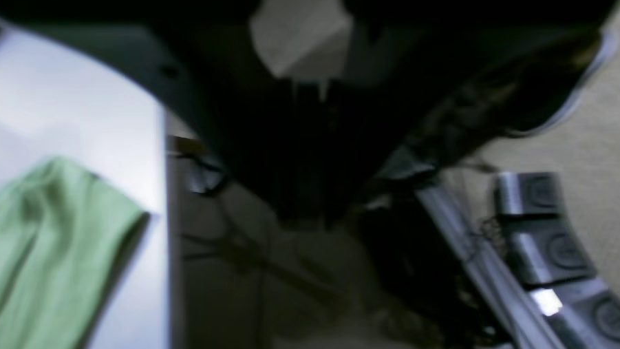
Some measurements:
foreground pick, the spot at (561, 108) vs the spot at (577, 280) - the spot at (577, 280)
nearer the camera, the spot at (114, 213) or the spot at (46, 235) - the spot at (114, 213)
the spot at (82, 190) distance to camera - 222 millimetres
depth reading for the spot at (50, 323) - 177 millimetres
